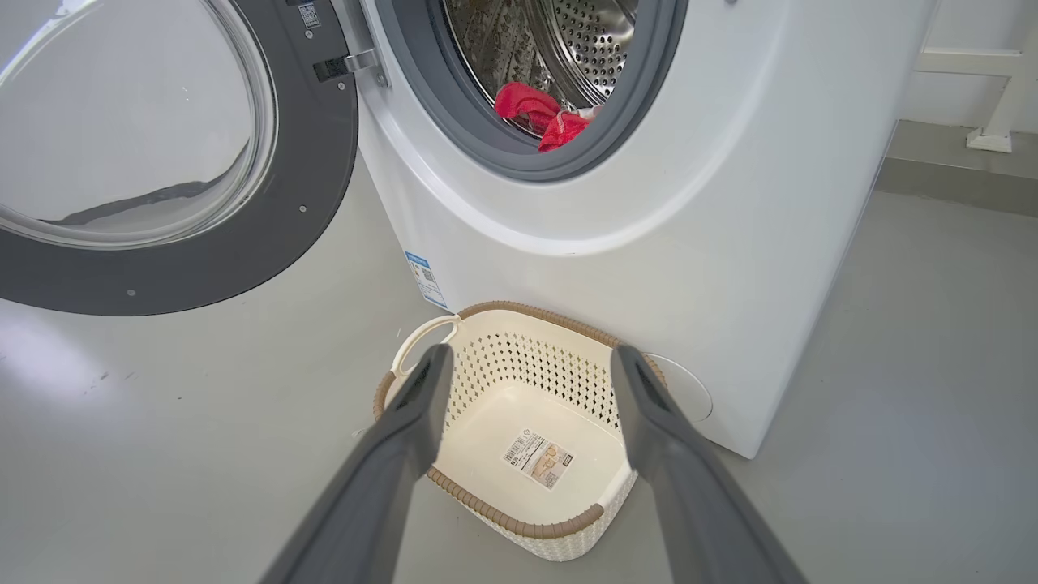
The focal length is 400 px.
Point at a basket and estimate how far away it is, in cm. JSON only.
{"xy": [531, 467], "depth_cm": 47.5}
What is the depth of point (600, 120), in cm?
32.0
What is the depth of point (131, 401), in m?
0.727
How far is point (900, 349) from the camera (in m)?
0.516
